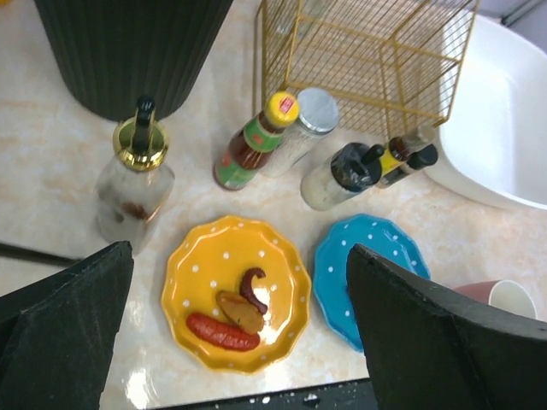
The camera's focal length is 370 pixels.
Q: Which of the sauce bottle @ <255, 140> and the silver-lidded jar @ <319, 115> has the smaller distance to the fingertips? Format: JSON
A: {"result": "sauce bottle"}
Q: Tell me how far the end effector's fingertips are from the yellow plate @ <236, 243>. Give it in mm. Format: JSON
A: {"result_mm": 348}
